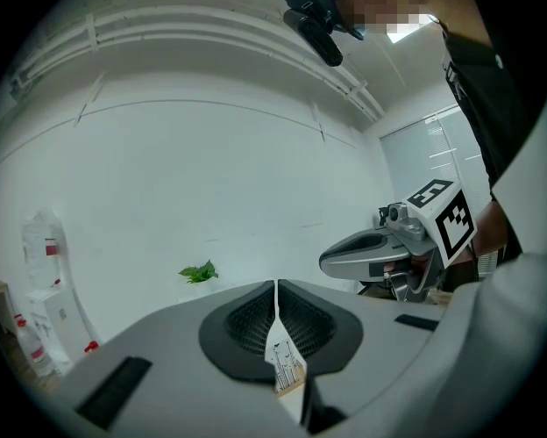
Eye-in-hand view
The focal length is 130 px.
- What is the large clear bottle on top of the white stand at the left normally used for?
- It is normally used for supplying drinking water to a dispenser.
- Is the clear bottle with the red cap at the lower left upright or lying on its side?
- The bottle is standing roughly upright.
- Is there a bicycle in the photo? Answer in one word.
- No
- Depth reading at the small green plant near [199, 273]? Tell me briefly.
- About 61.0 centimetres.
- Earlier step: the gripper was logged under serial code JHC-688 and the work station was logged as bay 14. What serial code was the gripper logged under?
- The gripper was logged under serial code JHC-688.
